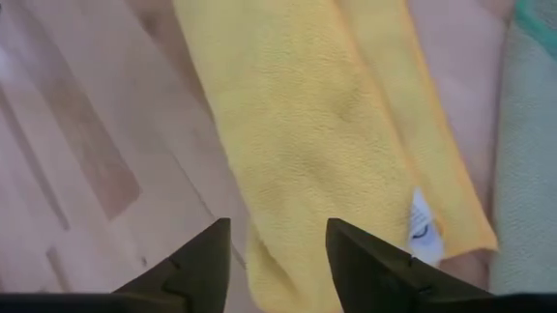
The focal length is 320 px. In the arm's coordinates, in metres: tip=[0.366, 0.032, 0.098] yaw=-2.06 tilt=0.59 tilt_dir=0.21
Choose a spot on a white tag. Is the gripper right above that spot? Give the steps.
White tag: pixel (425, 237)
Spot straight below the gripper: (329, 217)
Gap right in the picture ≈ 0.054 m
Gap up in the picture ≈ -0.008 m
Picture right, in the arm's axes = (cos(yaw), sin(yaw)) = (cos(-2.06), sin(-2.06)) = (-0.470, -0.883)
Picture up, in the arm's axes = (-sin(yaw), cos(yaw)) = (0.883, -0.470)
Move = gap right · picture right + gap up · picture up = 0.054 · (-0.470, -0.883) + (-0.008) · (0.883, -0.470) = (-0.032, -0.044) m
New position = tip + move = (0.366, 0.032) + (-0.032, -0.044) = (0.334, -0.012) m
Distance to move = √((-0.032)² + (-0.044)²) = 0.054 m
Lined up (within 0.02 m)? 0.054 ≥ 0.02, so no
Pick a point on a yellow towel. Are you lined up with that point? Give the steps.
Yellow towel: pixel (321, 165)
Spot straight below the gripper: (329, 217)
Gap right in the picture ≈ 0.000 m
Gap up in the picture ≈ 0.032 m
Picture right, in the arm's axes = (cos(yaw), sin(yaw)) = (cos(-2.06), sin(-2.06)) = (-0.470, -0.883)
Picture up, in the arm's axes = (-sin(yaw), cos(yaw)) = (0.883, -0.470)
Move = gap right · picture right + gap up · picture up = 0.000 · (-0.470, -0.883) + 0.032 · (0.883, -0.470) = (0.028, -0.015) m
New position = tip + move = (0.366, 0.032) + (0.028, -0.015) = (0.394, 0.017) m
Distance to move = √(0.028² + (-0.015)²) = 0.032 m
Lined up (within 0.02 m)? 0.032 ≥ 0.02, so no
